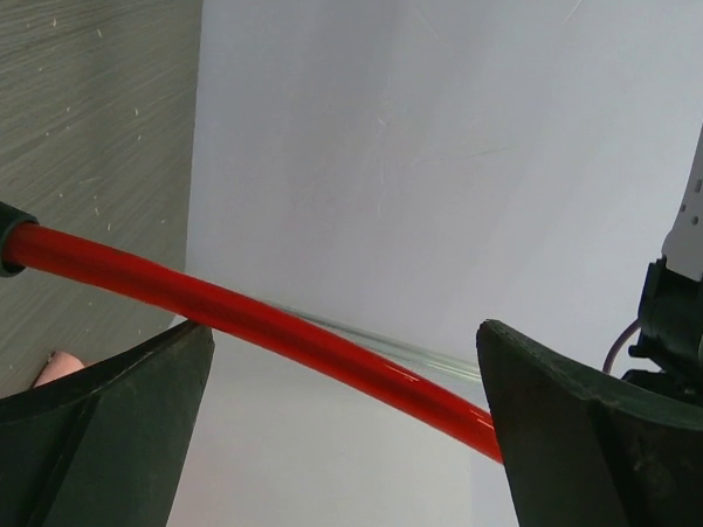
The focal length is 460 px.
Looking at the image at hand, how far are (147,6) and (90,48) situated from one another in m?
0.099

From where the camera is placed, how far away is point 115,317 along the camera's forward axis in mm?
579

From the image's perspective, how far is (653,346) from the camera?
0.342 m

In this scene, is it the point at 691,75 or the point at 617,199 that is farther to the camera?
the point at 617,199

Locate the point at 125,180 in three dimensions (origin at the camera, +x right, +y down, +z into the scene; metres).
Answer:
(-0.248, -0.091, 0.502)

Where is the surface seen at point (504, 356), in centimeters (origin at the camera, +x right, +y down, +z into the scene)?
(4.1, 2.5, 12.3)

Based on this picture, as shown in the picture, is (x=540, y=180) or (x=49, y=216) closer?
(x=49, y=216)

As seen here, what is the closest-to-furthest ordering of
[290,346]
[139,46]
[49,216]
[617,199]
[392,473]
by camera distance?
1. [290,346]
2. [49,216]
3. [139,46]
4. [617,199]
5. [392,473]

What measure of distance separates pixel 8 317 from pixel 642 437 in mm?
446

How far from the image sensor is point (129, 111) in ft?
1.528

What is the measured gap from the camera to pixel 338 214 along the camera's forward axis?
78.2 centimetres

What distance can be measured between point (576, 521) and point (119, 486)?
89 millimetres

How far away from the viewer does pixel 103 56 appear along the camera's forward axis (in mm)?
395

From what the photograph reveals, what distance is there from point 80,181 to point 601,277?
0.772m

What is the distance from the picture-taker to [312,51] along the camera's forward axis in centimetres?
63.4

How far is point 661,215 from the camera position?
0.698m

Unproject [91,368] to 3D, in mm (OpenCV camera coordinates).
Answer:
(-56, 23, 98)

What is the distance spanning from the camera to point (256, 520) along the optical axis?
647 millimetres

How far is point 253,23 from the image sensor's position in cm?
62.3

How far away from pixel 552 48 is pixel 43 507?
2.224 feet

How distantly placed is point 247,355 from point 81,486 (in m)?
0.802

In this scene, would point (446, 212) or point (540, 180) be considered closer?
point (540, 180)

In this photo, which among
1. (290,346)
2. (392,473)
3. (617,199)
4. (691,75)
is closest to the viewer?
(290,346)
